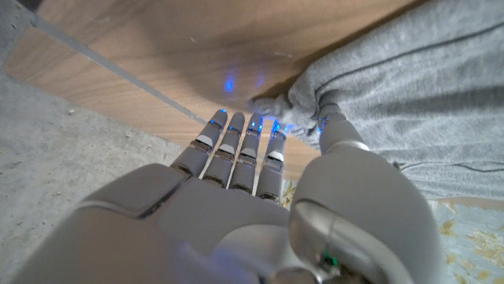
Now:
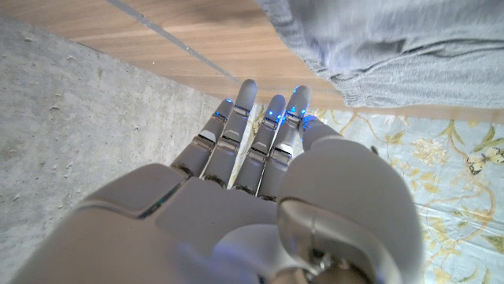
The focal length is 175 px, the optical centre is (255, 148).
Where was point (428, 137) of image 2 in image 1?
[488, 230]
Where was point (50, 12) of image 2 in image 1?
[153, 123]
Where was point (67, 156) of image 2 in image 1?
hidden
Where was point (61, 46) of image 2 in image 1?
[146, 140]
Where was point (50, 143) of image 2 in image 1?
hidden
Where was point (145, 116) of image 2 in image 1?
hidden
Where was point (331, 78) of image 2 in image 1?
hidden
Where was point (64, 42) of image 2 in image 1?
[149, 137]
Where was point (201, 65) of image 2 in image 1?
hidden
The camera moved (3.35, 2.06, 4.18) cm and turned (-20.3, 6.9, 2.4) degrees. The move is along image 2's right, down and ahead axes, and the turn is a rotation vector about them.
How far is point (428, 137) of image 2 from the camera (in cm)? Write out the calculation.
Same point in image 1: (488, 230)
Lens distortion: small, but non-square pixels can throw off triangulation
Estimated depth ~ 52.4 cm
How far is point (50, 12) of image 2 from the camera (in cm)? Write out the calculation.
Same point in image 1: (153, 123)
Lens distortion: small, but non-square pixels can throw off triangulation
Estimated depth ~ 21.9 cm
